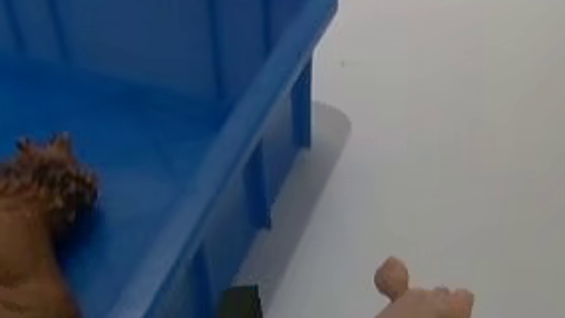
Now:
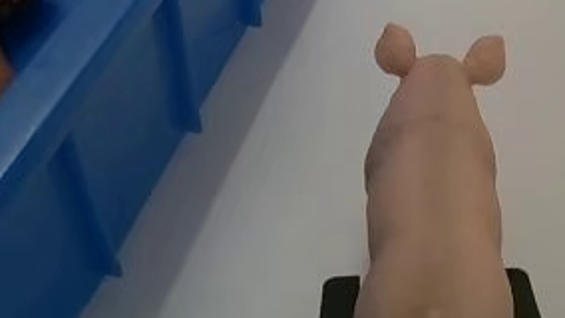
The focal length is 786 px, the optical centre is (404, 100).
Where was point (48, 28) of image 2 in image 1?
[95, 234]
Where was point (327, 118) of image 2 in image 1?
[327, 312]
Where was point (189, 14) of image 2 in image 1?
[214, 243]
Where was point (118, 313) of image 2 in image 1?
out of view
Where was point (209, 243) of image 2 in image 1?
out of view
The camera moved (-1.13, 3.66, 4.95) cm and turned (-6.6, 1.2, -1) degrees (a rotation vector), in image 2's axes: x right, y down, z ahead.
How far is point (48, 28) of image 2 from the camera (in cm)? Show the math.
Same point in image 1: (95, 234)
Lens distortion: small
With the camera's turn undone = (95, 234) rotated by (6.6, -1.2, 1) degrees = (78, 137)
Parallax in y = 137 − 28 = 109 px
Pixels from centre = 137 − 100 = 37 px
Depth = (focal length × move down − pixels from centre × move ahead) ÷ parallax = (786 × 3.66 − 37 × 4.95) ÷ 109 = (2876.76 − 183.15) ÷ 109 = 2693.61 ÷ 109 = 24.7 cm
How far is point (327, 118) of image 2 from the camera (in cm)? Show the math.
Same point in image 1: (327, 312)
Lens distortion: small
With the camera's turn undone = (327, 312) rotated by (6.6, -1.2, 1) degrees = (310, 216)
Parallax in y = 216 − 118 = 98 px
Pixels from centre = 216 − 100 = 116 px
Depth = (focal length × move down − pixels from centre × move ahead) ÷ parallax = (786 × 3.66 − 116 × 4.95) ÷ 98 = (2876.76 − 574.2) ÷ 98 = 2302.56 ÷ 98 = 23.5 cm
